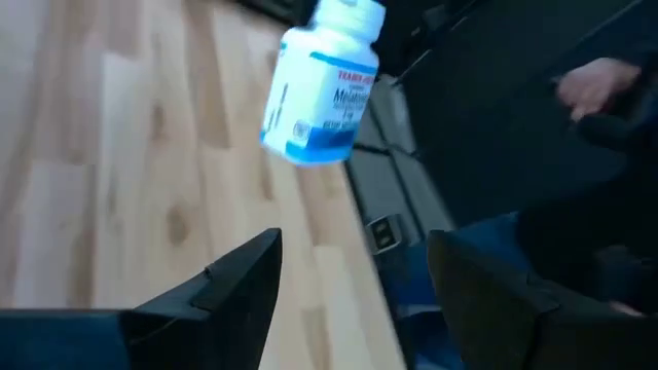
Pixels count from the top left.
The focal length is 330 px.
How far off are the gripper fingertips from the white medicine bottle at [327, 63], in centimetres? I estimate 9.5cm.
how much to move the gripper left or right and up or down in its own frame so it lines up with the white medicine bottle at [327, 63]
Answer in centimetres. Move the gripper 1.2cm to the left and 5.7cm up.
